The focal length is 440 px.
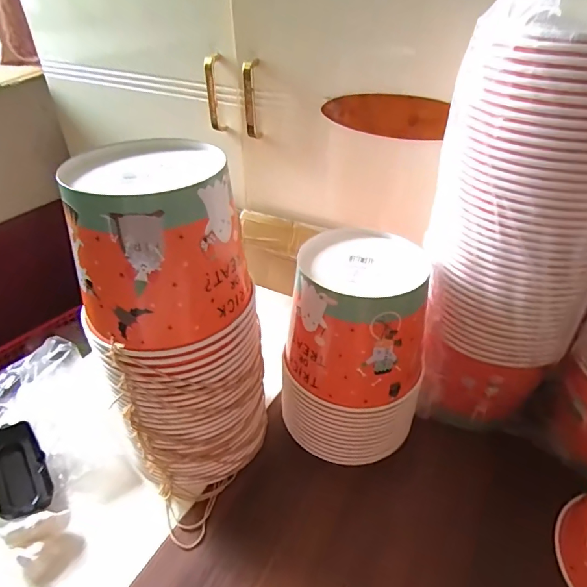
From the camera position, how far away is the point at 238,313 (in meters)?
0.40

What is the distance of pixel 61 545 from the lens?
0.43 meters

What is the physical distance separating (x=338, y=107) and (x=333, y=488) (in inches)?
17.99

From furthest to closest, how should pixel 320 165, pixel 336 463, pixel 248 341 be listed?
pixel 320 165
pixel 336 463
pixel 248 341

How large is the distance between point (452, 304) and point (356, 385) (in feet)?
0.42

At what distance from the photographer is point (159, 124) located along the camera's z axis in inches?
44.87

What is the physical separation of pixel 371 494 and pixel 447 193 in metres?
0.32

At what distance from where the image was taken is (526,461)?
1.496 ft

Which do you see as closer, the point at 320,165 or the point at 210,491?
the point at 210,491

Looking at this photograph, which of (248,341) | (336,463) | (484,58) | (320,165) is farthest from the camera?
(320,165)

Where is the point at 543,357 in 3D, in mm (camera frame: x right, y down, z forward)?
(250, 64, 437)

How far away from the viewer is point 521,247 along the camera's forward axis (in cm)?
37.3

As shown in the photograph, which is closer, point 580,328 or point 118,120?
point 580,328

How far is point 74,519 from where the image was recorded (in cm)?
47.2

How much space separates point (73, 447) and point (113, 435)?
4.5 centimetres

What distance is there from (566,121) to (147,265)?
320mm

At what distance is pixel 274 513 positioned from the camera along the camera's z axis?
0.46m

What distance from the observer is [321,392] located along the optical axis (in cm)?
45.7

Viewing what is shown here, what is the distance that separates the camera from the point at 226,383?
16.68 inches

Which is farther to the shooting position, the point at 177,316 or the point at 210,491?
the point at 210,491

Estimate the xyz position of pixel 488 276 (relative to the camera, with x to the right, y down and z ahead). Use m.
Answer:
(0.184, -0.016, 0.411)

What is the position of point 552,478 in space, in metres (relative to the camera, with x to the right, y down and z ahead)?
(0.264, 0.189, 0.445)

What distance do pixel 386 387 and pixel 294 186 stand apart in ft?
2.08
